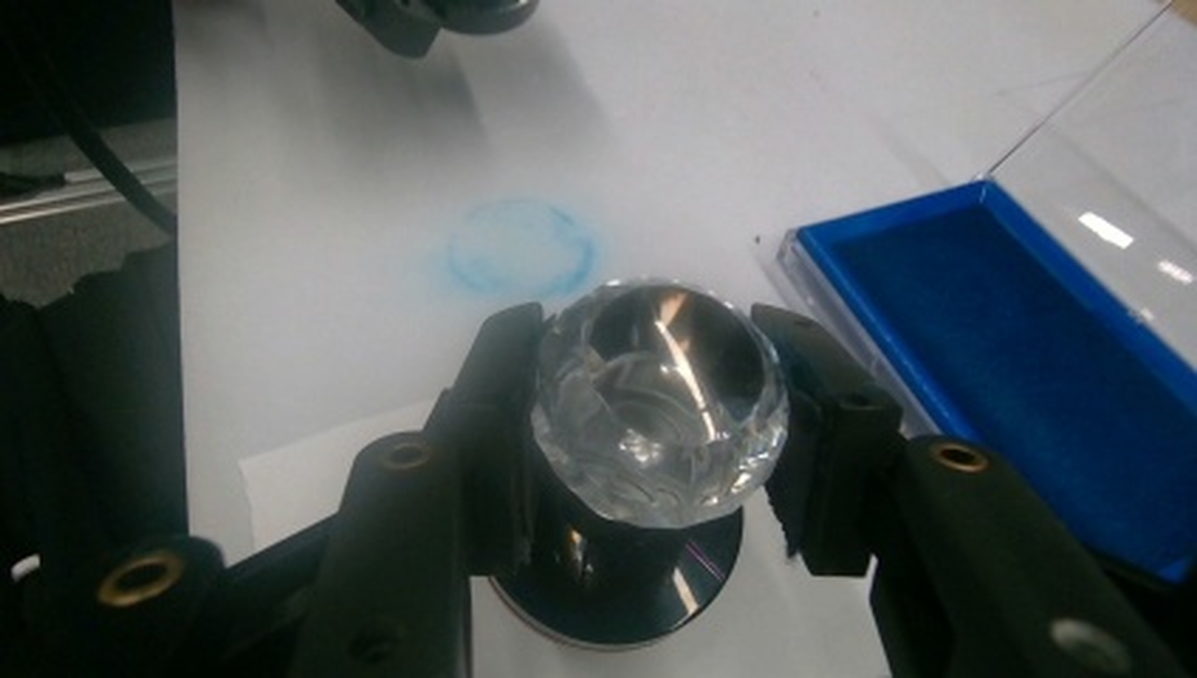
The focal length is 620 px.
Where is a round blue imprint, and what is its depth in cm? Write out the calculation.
Pixel: (520, 247)
Opposite edges: (450, 250), (594, 250)
Span in pixels = 594 - 450 = 144 px
Actual span ~ 4.9 cm
Distance from the camera = focal length * actual span / span in pixels = 620 * 4.9 / 144 = 21.1 cm
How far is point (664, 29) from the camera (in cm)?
29.0
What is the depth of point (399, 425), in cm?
16.9
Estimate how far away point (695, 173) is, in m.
0.235
